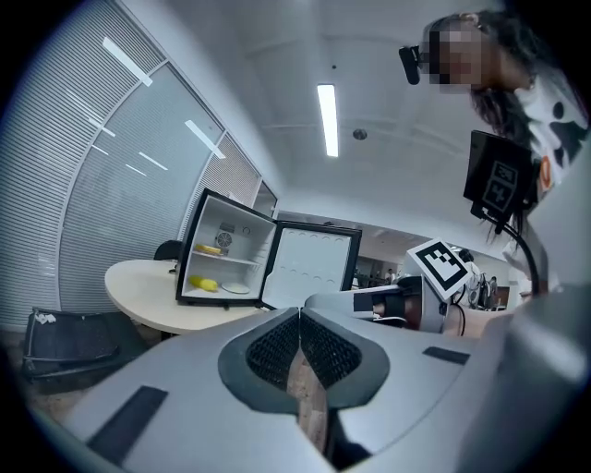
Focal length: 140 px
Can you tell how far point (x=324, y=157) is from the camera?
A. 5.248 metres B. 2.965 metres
B.
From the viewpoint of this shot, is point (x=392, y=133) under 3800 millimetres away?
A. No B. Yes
B.
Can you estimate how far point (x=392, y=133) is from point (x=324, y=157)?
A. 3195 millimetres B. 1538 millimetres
B.
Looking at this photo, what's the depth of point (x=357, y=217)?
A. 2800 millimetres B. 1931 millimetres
A.
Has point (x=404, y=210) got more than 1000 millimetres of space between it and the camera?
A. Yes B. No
A.
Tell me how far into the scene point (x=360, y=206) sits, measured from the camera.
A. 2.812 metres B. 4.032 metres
A.
